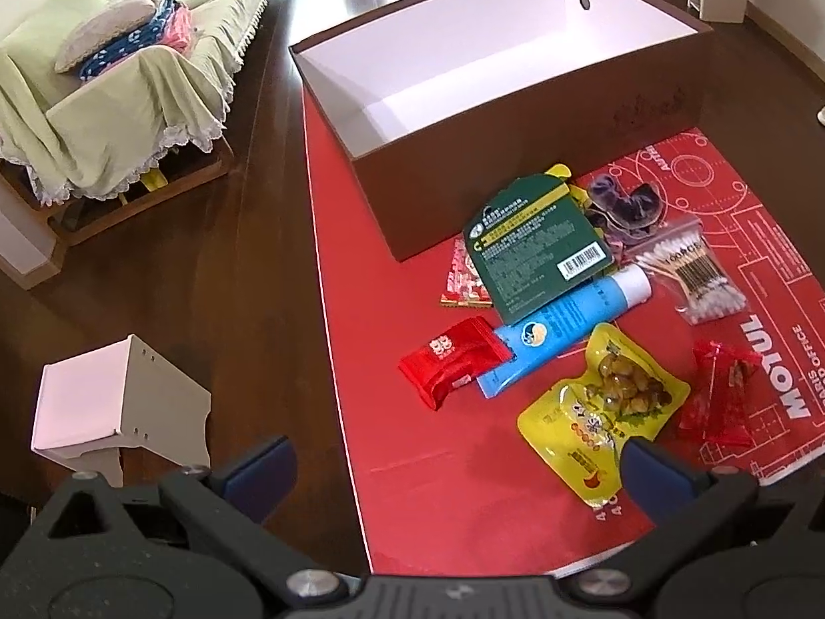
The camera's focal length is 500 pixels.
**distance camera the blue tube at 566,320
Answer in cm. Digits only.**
33.6

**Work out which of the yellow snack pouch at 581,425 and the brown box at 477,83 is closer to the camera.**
yellow snack pouch

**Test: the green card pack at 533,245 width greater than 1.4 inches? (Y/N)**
Y.

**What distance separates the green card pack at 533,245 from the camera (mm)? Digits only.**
352

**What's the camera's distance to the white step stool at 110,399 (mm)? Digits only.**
783

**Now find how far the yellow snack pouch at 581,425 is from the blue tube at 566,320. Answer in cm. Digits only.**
7.3

